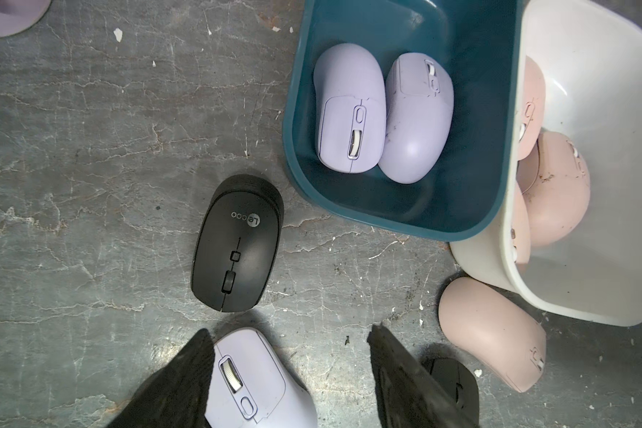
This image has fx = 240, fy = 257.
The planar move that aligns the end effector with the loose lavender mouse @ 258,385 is 0.023 m left and 0.088 m down.
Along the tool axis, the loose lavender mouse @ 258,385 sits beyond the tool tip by 0.035 m.
